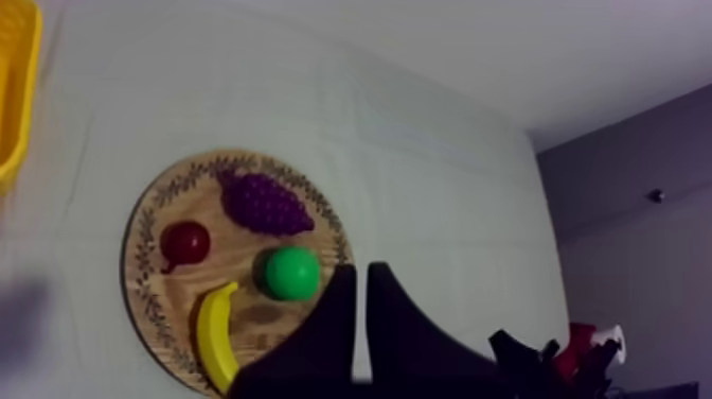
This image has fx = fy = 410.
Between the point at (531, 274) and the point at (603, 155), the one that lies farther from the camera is the point at (603, 155).
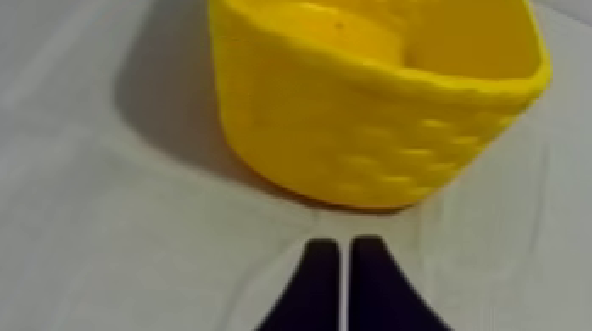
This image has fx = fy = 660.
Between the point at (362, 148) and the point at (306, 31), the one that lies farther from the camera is the point at (306, 31).
